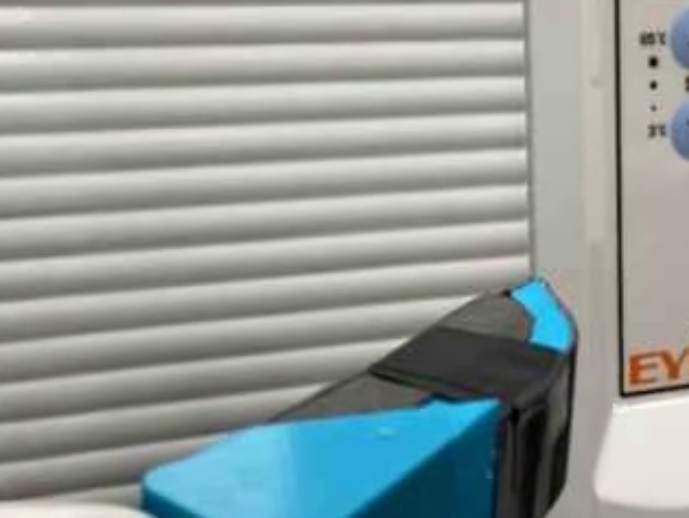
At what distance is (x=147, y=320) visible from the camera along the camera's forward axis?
0.644ft

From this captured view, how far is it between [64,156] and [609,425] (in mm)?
129

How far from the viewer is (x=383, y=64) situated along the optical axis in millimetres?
197

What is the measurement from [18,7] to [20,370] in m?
0.068

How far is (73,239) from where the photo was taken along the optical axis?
191 mm

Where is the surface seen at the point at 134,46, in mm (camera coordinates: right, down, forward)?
(-40, -40, 187)

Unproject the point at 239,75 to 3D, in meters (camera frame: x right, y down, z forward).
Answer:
(-0.021, -0.036, 0.192)

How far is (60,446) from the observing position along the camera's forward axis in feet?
0.646

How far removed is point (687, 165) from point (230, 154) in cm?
10.1

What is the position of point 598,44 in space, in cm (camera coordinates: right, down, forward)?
(5.4, -4.6, 20.6)

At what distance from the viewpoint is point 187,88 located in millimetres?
190

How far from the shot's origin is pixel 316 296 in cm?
20.2

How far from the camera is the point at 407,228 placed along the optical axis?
0.204 meters

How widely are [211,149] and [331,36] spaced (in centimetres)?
3.3

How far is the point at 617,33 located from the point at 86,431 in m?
0.136

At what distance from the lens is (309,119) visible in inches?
7.71

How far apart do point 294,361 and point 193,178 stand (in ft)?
0.140

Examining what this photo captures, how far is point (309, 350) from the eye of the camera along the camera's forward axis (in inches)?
8.02
